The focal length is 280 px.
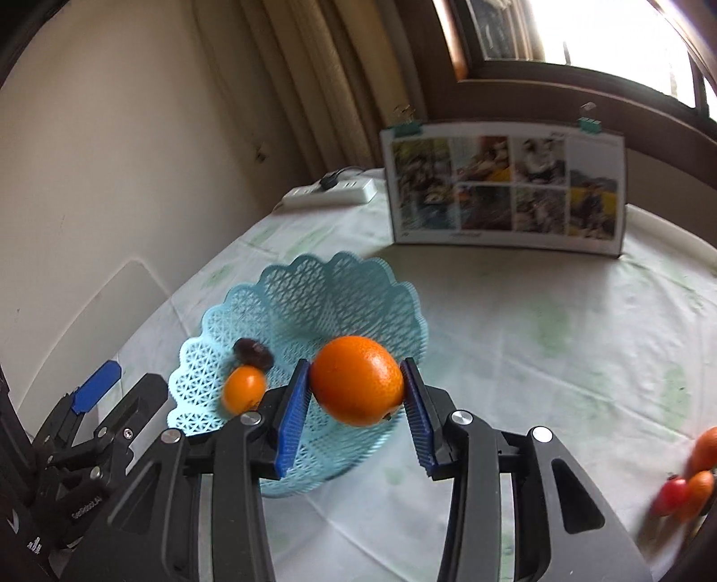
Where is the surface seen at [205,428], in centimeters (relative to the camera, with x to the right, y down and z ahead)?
(-12.2, 10.7, 18.0)

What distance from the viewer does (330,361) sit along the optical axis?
0.360 feet

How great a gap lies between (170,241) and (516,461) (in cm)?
83.2

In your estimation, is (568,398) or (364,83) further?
(364,83)

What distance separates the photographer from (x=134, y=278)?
58.2cm

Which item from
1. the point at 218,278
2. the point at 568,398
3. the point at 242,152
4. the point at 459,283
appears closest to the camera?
the point at 568,398

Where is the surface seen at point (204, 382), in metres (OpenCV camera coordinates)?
(-0.140, 0.081, 0.219)

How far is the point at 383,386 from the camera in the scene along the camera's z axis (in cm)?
10.2

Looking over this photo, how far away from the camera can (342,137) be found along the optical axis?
69.0cm

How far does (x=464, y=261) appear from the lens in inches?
11.16

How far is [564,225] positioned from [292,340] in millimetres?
318

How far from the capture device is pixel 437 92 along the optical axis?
567 millimetres

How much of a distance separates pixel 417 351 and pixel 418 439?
85 mm

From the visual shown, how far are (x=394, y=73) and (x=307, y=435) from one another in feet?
2.527

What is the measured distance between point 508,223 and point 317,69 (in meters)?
0.646

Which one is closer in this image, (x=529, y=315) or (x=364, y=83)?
(x=529, y=315)

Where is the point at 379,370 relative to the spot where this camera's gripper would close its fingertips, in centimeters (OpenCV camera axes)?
(0.8, -0.7, -2.3)

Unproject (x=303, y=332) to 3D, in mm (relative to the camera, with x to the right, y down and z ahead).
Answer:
(-52, 37, 269)

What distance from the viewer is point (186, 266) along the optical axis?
694mm

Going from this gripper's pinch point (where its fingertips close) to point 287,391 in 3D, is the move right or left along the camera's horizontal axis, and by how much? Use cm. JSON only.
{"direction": "left", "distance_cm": 2.6}

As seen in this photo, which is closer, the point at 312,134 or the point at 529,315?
the point at 529,315

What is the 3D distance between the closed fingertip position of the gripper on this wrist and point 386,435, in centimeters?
3.8

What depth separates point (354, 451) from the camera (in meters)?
0.138

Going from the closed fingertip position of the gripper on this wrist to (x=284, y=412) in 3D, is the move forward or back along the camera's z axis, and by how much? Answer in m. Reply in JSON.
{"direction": "back", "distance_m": 0.049}

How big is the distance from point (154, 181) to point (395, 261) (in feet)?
2.231

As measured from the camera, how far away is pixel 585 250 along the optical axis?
0.754ft

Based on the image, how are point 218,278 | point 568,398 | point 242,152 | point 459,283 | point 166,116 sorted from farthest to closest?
1. point 242,152
2. point 166,116
3. point 218,278
4. point 459,283
5. point 568,398
